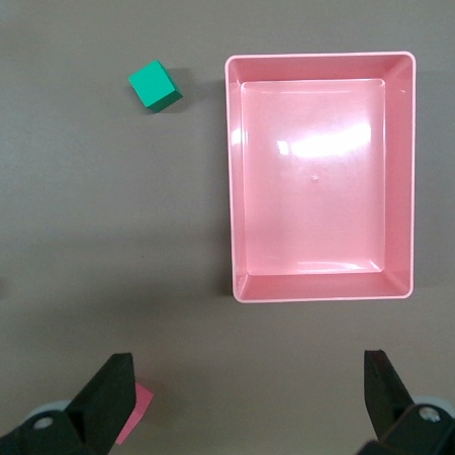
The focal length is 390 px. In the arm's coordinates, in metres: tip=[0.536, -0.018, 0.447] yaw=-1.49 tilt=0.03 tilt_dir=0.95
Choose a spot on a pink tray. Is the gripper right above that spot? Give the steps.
Pink tray: at (403, 173)
Spot straight below the gripper: (272, 224)
Error right in the image ≈ 0.184 m
Error up in the image ≈ 0.076 m
Image right, in the arm's axes = (cos(yaw), sin(yaw)) = (cos(-1.49), sin(-1.49)) = (0.081, -0.997)
Image up, in the arm's axes = (-sin(yaw), cos(yaw)) = (0.997, 0.081)
Move = error right * image right + error up * image up = 0.184 * (0.081, -0.997) + 0.076 * (0.997, 0.081) = (0.091, -0.177) m
New position = tip + move = (0.536, -0.018) + (0.091, -0.177) = (0.627, -0.195) m
Length of the move = sqrt(0.091^2 + (-0.177)^2) = 0.199 m
Lined up (within 0.02 m)? 0.199 >= 0.02, so no
